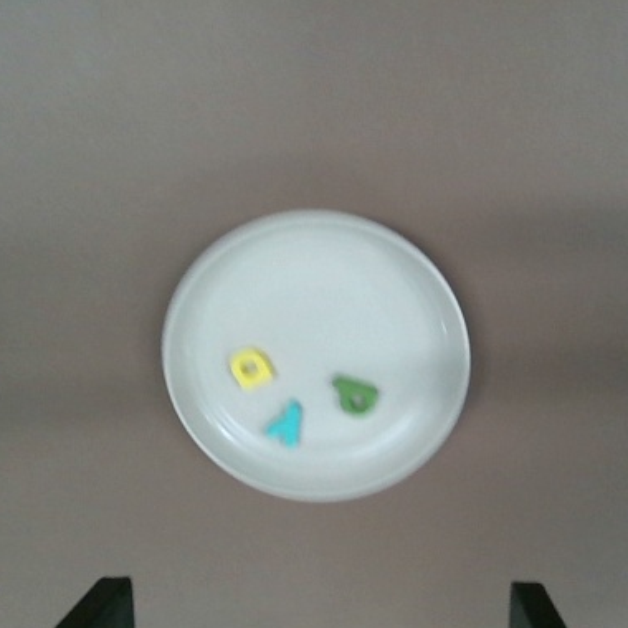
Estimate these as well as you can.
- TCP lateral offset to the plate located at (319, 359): left: 20 millimetres
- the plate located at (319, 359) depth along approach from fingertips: 277 millimetres
